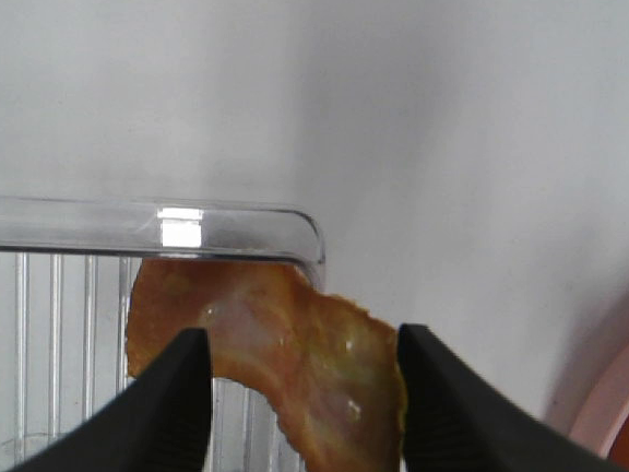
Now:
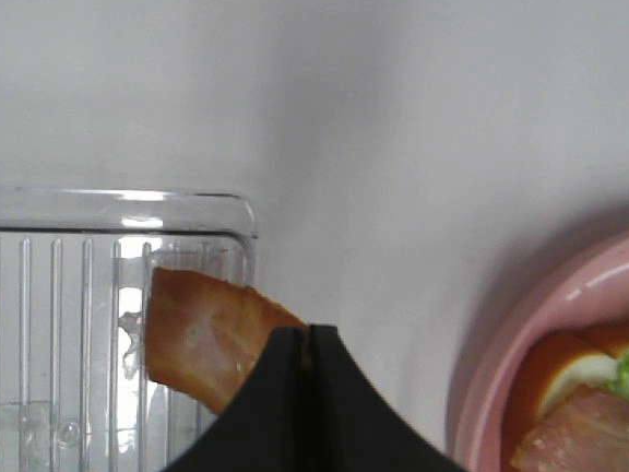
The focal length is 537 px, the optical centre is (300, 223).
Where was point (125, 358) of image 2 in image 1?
hidden
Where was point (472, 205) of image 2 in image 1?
[574, 226]
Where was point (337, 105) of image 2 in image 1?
[418, 104]
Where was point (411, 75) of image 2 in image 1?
[507, 70]
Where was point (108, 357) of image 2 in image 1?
hidden
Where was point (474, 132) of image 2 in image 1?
[581, 139]
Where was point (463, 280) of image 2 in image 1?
[560, 313]
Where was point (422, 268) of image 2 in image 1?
[510, 297]
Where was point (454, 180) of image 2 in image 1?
[555, 195]
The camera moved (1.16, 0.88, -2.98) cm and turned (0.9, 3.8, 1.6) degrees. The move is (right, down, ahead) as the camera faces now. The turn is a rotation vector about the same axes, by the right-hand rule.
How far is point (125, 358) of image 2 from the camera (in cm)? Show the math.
In image 1: hidden, so can't triangulate
Estimated depth ≈ 21.3 cm
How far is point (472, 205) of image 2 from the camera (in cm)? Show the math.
In image 1: (574, 226)
Lens distortion: small
Without the rotation = (574, 226) rotated by (-0.9, -3.8, -1.6) degrees = (531, 227)
Disparity in x = 531 - 472 = 59 px
Pixels from centre = 531 - 300 = 231 px
Depth = (focal length * move right - pixels from centre * move ahead) / disparity = (537 * 1.16 - 231 * (-2.98)) / 59 = (622.92 - (-688.38)) / 59 = 1311.3 / 59 = 22.2 cm
